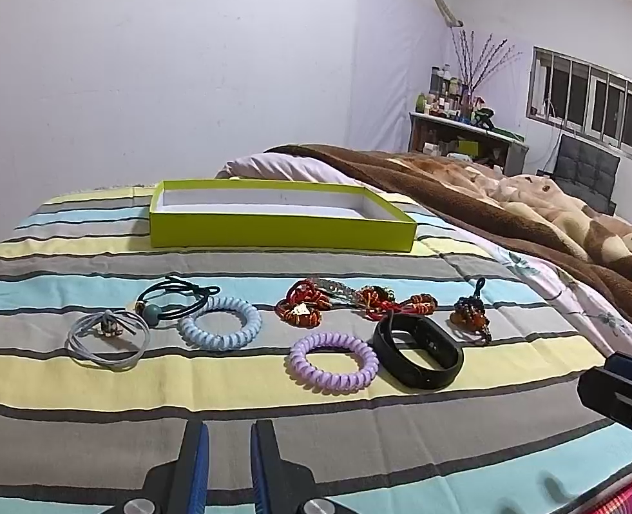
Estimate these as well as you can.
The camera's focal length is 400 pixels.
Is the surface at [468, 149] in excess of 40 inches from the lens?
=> yes
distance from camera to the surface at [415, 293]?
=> 13.7 inches
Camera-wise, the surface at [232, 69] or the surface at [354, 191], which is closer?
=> the surface at [354, 191]
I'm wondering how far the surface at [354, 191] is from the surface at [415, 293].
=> 9.8 inches
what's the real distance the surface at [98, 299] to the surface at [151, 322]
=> 2.2 inches
